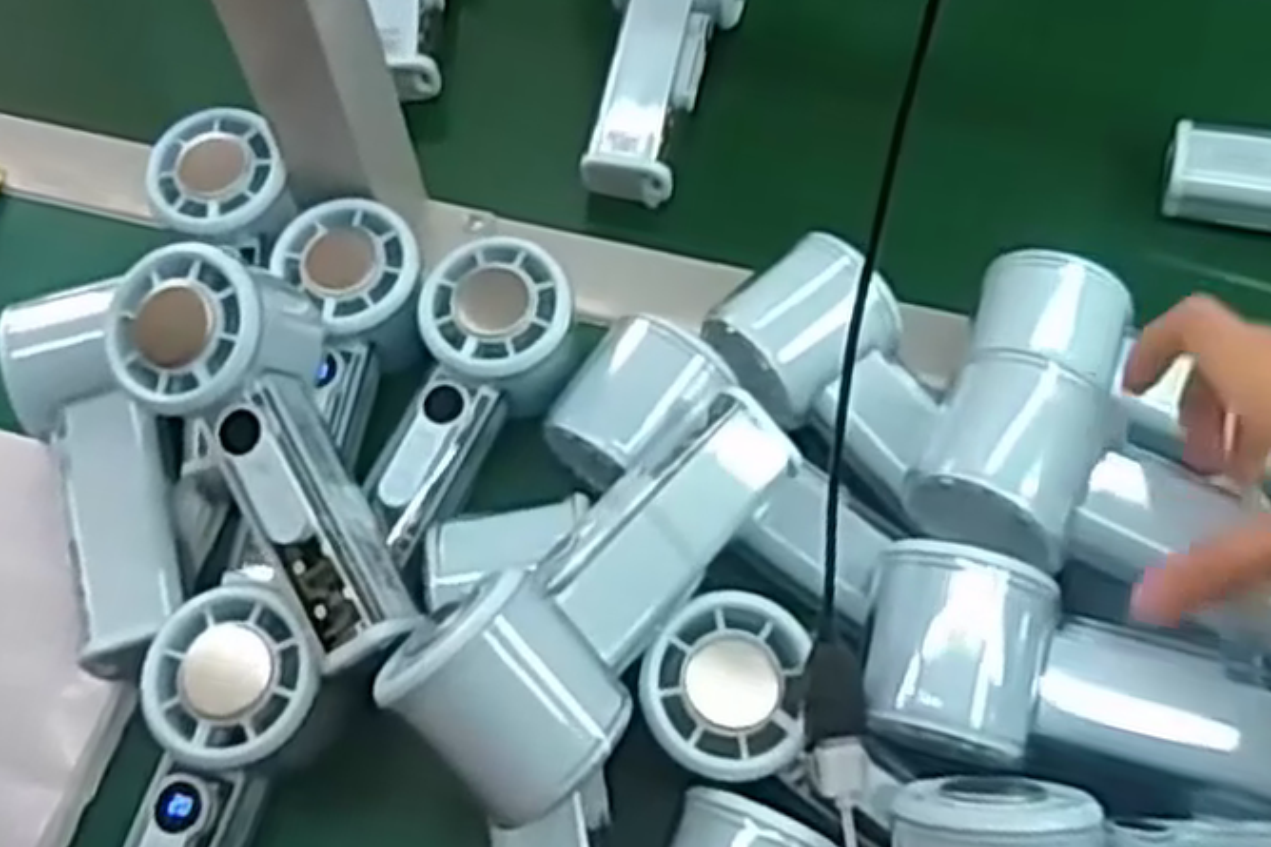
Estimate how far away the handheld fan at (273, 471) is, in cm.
45.0
